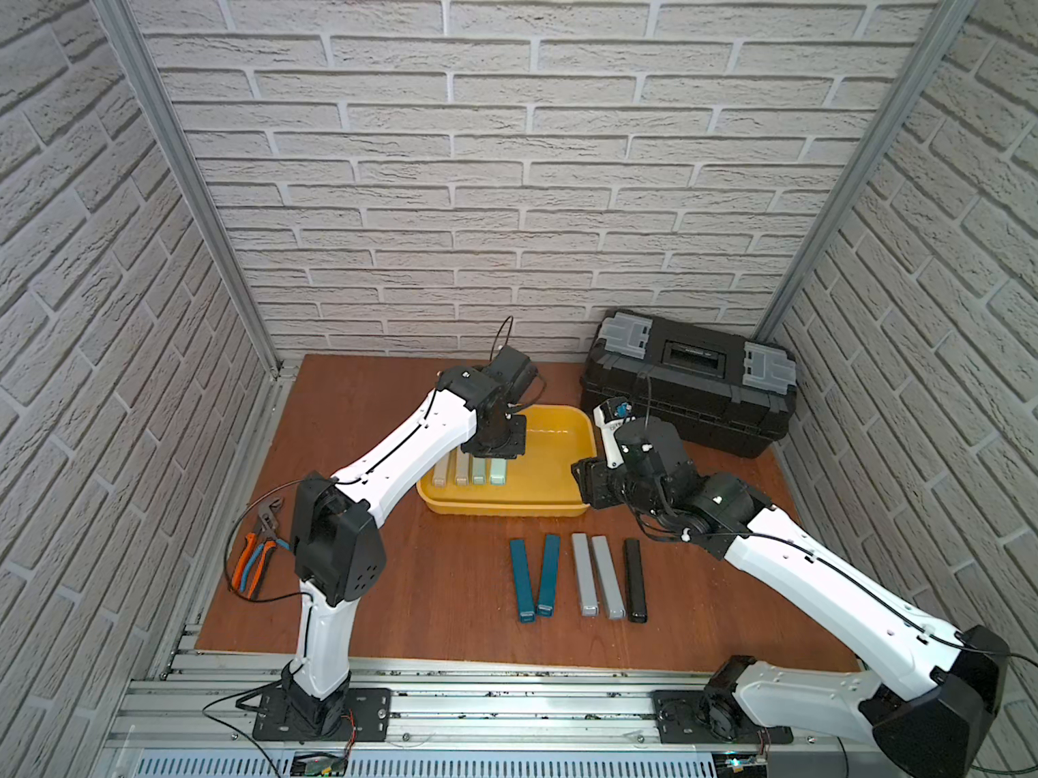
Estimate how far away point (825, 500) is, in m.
0.984
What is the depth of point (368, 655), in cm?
82.3
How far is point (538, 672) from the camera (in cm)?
82.3
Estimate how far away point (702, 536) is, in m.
0.511
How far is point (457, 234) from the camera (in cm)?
100.7
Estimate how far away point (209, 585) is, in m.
0.904
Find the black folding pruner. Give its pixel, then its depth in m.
(633, 548), 0.901 m
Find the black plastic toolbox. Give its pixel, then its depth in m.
(731, 393), 0.957 m
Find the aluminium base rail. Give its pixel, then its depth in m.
(205, 719), 0.679 m
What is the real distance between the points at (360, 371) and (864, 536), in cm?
109.5
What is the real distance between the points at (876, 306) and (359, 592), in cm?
94.9
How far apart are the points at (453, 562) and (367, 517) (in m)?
0.468
